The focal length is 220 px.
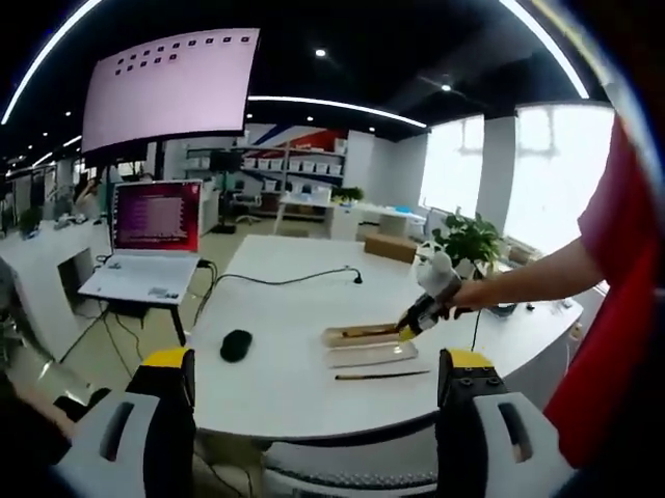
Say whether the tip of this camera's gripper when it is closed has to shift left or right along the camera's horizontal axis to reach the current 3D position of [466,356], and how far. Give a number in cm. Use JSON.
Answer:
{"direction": "right", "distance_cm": 7.7}

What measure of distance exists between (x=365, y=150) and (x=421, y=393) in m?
6.39

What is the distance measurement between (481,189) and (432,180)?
1599 mm

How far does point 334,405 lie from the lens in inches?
13.64

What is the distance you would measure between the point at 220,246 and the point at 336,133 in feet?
15.14

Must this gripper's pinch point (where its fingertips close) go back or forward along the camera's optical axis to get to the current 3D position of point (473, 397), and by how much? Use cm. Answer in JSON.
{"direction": "back", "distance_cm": 6.8}

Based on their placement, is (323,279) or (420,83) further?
(420,83)

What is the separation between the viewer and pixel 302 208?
5.59m

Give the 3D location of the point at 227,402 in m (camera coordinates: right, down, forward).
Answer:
(-0.184, 0.282, 0.309)

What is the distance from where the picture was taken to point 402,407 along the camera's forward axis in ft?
1.12

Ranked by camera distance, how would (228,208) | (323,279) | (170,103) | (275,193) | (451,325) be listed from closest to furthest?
(170,103) < (451,325) < (323,279) < (228,208) < (275,193)

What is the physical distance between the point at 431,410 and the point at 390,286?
575 millimetres

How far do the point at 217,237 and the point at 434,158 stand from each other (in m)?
4.65

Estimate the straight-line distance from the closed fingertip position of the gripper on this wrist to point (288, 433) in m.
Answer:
0.30

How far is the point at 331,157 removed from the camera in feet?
18.95

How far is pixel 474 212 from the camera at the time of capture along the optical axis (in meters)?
2.86

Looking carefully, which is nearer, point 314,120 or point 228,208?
point 228,208

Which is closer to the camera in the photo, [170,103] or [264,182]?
[170,103]

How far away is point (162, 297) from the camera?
1.312 feet

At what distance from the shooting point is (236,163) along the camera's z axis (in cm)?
375.6

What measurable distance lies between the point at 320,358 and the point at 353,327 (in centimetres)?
13.9

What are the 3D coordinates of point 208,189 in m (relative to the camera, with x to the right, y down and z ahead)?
(-2.450, -1.299, 4.006)

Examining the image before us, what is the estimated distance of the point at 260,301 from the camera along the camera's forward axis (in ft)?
2.16

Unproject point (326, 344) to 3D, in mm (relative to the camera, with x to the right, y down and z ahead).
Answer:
(3, 234, 516)

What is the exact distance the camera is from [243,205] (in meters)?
5.02

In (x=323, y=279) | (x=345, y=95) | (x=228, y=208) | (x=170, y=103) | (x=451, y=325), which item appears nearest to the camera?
(x=170, y=103)

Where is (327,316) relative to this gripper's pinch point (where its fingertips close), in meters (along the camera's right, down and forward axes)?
(0.009, 0.143, 0.507)
